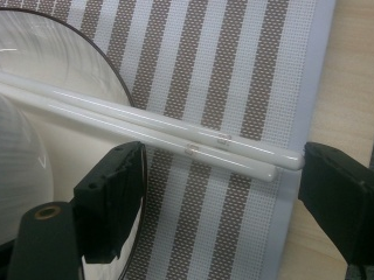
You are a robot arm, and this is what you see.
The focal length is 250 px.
> Looking at this photo, what's the depth of the striped mat at x=226, y=64, in centimetres? Round it. Spell it out.
fourteen centimetres
> Which has the lower depth value, the spot at x=347, y=176 or the spot at x=335, y=44?
the spot at x=347, y=176
> Check whether the distance from the camera to the spot at x=311, y=210 exceeds 6 centimetres. Reply YES or NO.
YES
